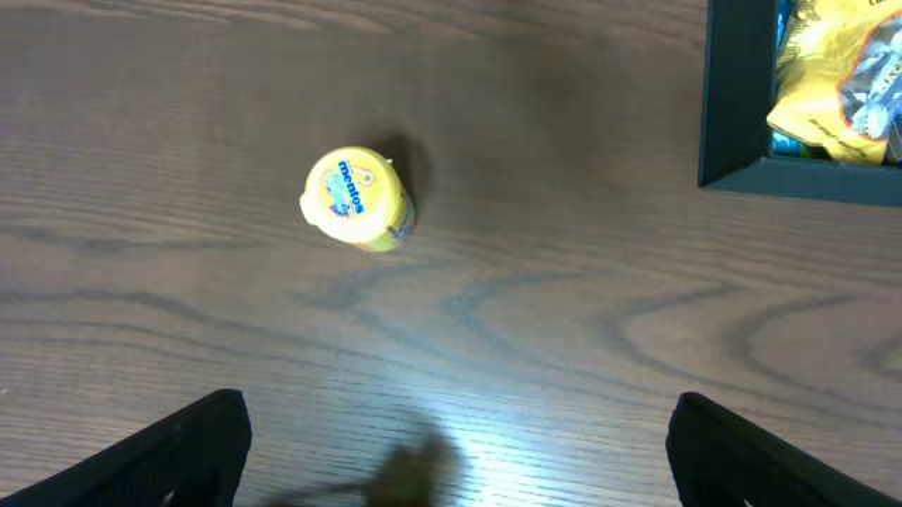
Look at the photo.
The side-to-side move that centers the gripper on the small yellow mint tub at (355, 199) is 0.056 metres to the left.
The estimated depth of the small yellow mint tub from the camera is 0.262 metres.
